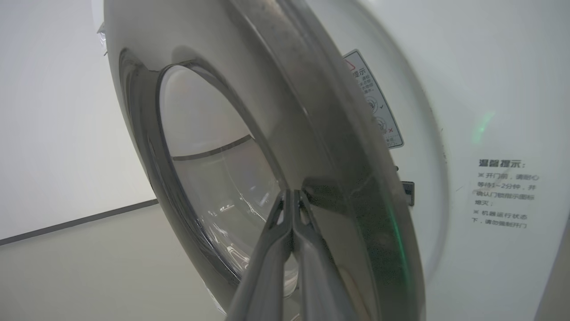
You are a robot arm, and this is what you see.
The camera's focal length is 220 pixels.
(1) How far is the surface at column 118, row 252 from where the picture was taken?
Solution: 39.6 inches
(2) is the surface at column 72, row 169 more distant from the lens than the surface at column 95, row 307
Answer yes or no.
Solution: Yes
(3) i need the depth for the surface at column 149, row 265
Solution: 34.0 inches
